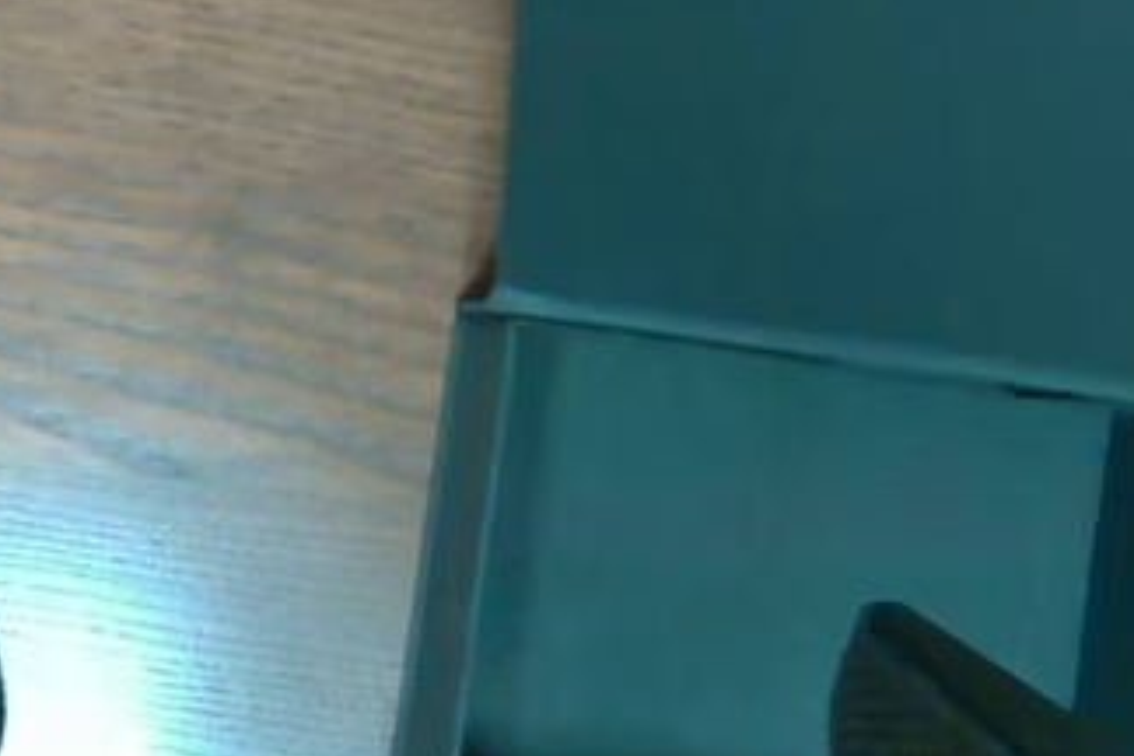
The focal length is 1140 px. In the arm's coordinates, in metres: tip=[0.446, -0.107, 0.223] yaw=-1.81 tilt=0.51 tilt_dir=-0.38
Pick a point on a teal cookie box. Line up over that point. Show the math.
Teal cookie box: at (901, 344)
Going straight down, the gripper lands at: (340, 413)
Gap right in the image ~ 0.120 m
Gap up in the image ~ 0.024 m
Image right, in the arm's axes = (cos(yaw), sin(yaw)) = (cos(-1.81), sin(-1.81)) = (-0.237, -0.972)
Image up, in the arm's axes = (-sin(yaw), cos(yaw)) = (0.972, -0.237)
Move = gap right * image right + gap up * image up = 0.120 * (-0.237, -0.972) + 0.024 * (0.972, -0.237) = (-0.005, -0.122) m
Target = tip + move = (0.446, -0.107) + (-0.005, -0.122) = (0.441, -0.229) m
Distance to move = sqrt((-0.005)**2 + (-0.122)**2) = 0.122 m
Lined up to begin with (within 0.02 m)? 0.122 >= 0.02, so no
